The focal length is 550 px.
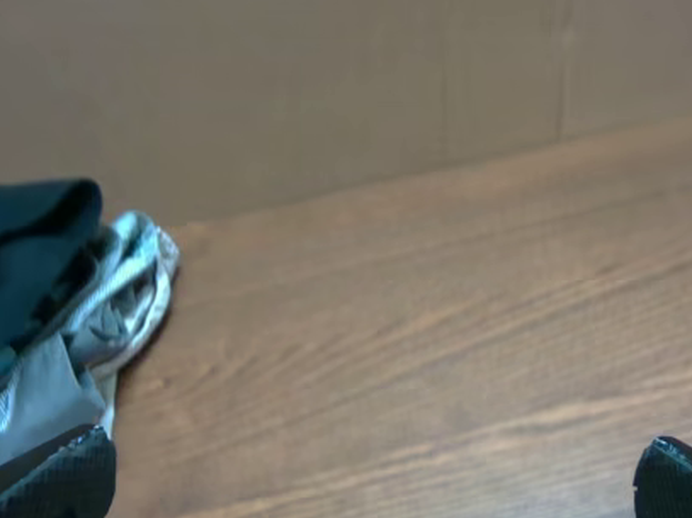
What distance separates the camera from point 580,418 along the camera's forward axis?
323mm

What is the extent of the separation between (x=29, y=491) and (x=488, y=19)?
1.952 feet

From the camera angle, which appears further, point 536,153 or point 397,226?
point 536,153

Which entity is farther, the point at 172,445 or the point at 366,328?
the point at 366,328

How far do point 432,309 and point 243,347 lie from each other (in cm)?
14.9

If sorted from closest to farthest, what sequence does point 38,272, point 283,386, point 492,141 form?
point 38,272, point 283,386, point 492,141

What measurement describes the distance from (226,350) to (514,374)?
21.4cm

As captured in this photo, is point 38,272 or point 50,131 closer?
point 38,272

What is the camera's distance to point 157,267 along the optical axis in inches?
18.60

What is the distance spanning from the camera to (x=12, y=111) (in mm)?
525

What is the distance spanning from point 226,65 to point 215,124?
0.061m

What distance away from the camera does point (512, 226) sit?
51.8 centimetres

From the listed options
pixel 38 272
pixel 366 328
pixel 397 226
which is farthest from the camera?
pixel 397 226

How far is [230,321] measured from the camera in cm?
46.1

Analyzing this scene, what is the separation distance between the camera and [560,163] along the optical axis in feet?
2.020

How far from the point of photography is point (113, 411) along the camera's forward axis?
385mm

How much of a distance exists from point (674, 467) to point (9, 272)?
36.5 cm

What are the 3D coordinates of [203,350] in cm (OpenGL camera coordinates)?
(-11.0, -7.1, -43.5)

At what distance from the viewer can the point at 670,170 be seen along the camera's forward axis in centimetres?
56.4

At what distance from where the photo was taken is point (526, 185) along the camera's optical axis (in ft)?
1.916

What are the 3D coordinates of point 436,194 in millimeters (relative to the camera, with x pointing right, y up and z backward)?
(98, 70, -596)

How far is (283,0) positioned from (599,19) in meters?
0.346

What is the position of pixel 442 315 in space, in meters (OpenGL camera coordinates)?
(0.076, -0.043, -0.425)
